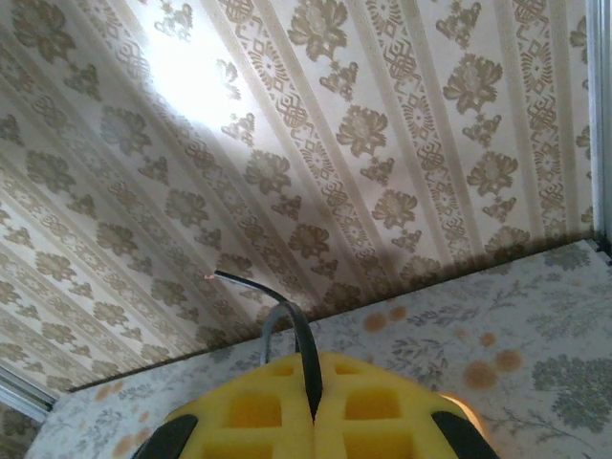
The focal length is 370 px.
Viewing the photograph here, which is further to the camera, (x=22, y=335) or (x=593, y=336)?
(x=22, y=335)

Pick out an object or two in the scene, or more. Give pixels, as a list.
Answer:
- black strand [308,354]

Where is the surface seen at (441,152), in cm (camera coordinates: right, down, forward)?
(17.8, -10.3, 49.9)

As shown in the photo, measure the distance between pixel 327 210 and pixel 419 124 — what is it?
17.6 centimetres

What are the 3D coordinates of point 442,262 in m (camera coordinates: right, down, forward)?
(0.219, 0.055, 0.613)

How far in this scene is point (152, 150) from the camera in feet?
1.656

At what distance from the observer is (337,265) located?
0.622m

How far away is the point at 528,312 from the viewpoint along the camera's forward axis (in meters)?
0.511

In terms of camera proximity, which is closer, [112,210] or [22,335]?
[112,210]

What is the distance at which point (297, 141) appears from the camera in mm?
494

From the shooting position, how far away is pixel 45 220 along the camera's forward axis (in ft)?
1.896

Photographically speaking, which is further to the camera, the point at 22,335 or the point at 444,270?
the point at 22,335

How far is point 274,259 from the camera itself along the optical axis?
0.618m

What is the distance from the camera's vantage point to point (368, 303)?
0.674 metres

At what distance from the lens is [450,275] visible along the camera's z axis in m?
0.630

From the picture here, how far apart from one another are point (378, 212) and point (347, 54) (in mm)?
228

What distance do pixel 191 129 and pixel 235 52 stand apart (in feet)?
0.381

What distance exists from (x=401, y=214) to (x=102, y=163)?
0.434 meters
